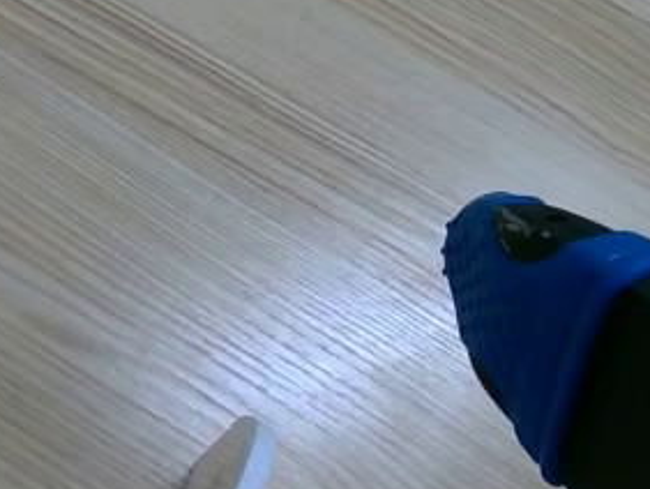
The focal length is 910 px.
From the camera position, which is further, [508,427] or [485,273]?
[508,427]

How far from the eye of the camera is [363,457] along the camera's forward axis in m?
0.29

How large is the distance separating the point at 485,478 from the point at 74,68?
194 mm

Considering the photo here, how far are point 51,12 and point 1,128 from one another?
0.05m

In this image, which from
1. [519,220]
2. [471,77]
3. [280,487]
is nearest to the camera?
[519,220]

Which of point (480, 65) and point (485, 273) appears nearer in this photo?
point (485, 273)

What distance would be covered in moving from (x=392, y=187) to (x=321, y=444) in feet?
0.32

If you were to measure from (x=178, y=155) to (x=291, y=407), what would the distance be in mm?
93

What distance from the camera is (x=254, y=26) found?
1.113ft

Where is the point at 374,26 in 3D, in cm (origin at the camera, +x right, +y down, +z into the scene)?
(1.9, -8.5, 35.5)

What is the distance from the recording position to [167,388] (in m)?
0.28

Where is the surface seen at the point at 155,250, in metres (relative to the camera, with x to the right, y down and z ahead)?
(-0.056, 0.002, 0.293)

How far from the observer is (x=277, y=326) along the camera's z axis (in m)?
0.30

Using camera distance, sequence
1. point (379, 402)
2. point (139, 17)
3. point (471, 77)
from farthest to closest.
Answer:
point (471, 77) > point (139, 17) > point (379, 402)

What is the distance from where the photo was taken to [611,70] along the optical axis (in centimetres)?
38.0

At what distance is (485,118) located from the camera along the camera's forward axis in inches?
13.87

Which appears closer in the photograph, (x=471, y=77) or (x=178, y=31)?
(x=178, y=31)

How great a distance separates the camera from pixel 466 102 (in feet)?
1.16

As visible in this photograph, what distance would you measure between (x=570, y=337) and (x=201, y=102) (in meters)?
0.24

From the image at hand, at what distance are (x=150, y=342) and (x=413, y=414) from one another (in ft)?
0.29

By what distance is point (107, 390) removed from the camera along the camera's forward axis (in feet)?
0.89

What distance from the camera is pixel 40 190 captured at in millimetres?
289

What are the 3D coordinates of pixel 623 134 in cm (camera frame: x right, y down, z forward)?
(11.5, -4.3, 36.8)
